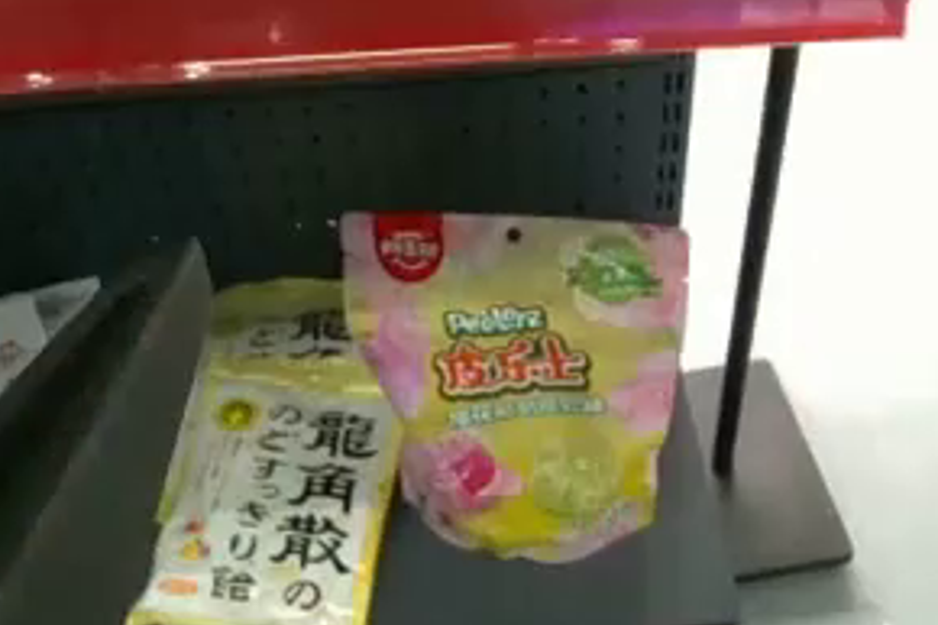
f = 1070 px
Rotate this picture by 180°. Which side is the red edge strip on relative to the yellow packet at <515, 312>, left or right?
Right.
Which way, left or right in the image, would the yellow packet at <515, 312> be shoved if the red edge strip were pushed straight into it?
Right.
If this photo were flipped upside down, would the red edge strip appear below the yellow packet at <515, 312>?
Yes.
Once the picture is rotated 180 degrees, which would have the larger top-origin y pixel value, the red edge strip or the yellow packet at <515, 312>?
The red edge strip.
